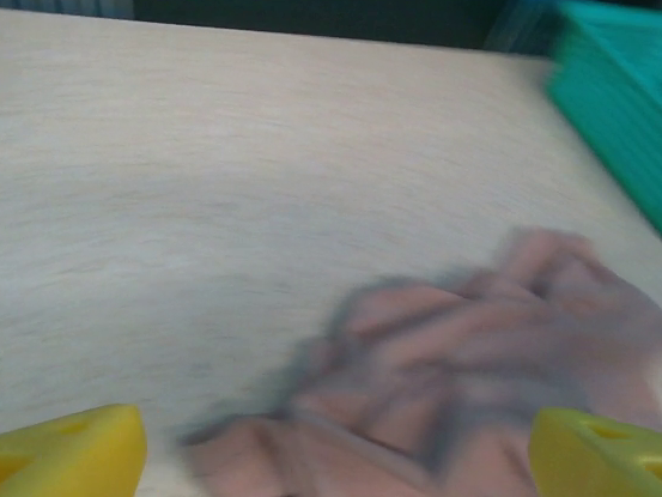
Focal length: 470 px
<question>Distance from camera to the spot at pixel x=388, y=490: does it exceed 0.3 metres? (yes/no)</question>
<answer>no</answer>
